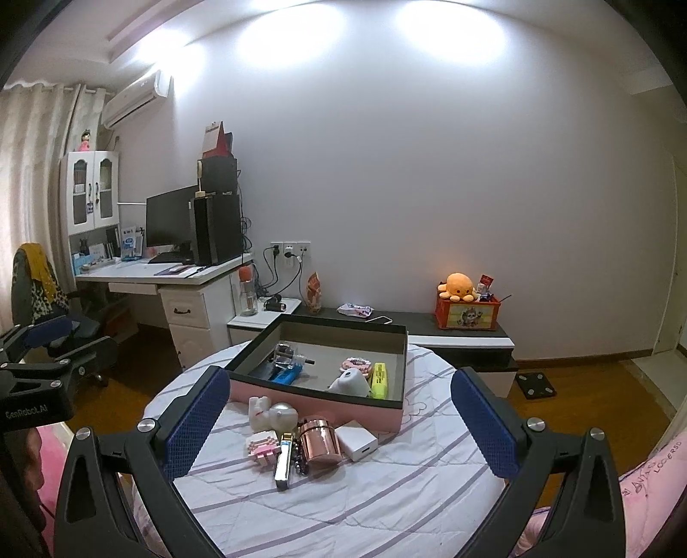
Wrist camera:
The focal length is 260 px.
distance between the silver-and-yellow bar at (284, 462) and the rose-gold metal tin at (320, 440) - 52 mm.
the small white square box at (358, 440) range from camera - 292 mm.
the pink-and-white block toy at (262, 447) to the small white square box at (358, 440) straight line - 117 mm.
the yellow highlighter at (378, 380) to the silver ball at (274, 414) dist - 178 mm.
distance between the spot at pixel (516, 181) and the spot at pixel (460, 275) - 663 mm.
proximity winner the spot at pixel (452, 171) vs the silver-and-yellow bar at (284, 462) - The silver-and-yellow bar at (284, 462).
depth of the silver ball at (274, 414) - 315 mm.
